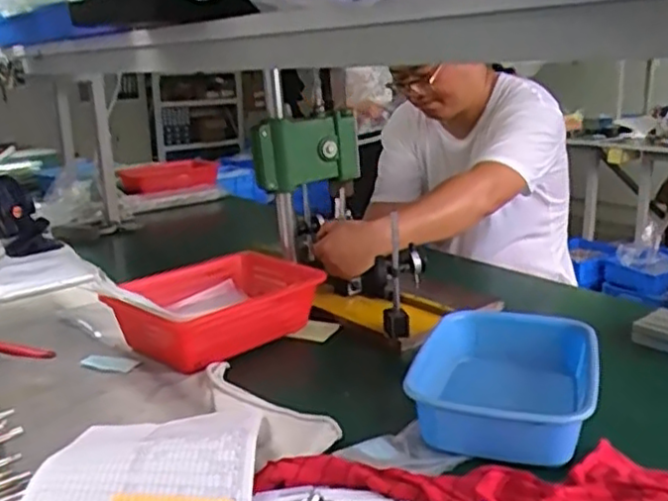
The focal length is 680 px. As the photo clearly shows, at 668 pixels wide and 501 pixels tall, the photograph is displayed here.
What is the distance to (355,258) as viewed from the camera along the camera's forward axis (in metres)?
1.169

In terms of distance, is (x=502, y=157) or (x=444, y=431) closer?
(x=444, y=431)

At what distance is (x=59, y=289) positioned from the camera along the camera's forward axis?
127.3cm

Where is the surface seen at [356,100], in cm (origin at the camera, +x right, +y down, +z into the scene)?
(9.6, -64.5, 291.8)

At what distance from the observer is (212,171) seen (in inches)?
85.47

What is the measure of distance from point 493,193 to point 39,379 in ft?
2.572

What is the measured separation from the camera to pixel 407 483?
654 mm

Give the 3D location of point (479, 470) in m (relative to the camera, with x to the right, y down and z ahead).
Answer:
(0.150, 0.228, 0.702)

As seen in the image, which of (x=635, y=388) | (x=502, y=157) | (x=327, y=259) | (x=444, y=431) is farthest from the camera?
(x=502, y=157)

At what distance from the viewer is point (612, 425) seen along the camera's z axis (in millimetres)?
1057

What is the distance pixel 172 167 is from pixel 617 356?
1.488 meters

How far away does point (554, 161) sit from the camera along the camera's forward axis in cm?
138.8

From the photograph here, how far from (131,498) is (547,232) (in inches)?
45.19

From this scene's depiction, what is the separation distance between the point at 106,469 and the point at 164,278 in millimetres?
491

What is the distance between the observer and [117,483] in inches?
24.87

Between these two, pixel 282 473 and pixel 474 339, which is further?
pixel 474 339

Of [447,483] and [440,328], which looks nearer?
[447,483]

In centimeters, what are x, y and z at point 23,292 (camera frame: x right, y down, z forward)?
(-57.5, 7.8, 125.7)

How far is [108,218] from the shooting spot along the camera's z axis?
1.734 m

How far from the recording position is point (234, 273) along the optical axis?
3.847 feet

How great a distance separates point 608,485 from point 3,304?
3.297 ft

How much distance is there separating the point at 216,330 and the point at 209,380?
0.247 ft

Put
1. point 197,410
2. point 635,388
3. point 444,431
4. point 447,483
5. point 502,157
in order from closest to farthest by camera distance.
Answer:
point 447,483 < point 444,431 < point 197,410 < point 635,388 < point 502,157
